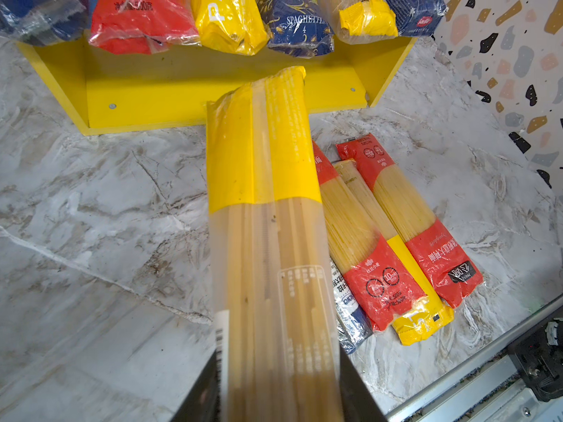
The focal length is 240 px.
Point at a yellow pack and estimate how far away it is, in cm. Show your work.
Pixel: (229, 22)
Endpoints: (197, 27), (265, 27)
Apparent span = 265 - 197 = 68 px
Physical span ≈ 6.7 cm
Depth = focal length * physical span / apparent span = 240 * 6.7 / 68 = 23.6 cm
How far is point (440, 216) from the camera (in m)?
0.42
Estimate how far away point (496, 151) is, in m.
0.53
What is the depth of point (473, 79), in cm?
65.3
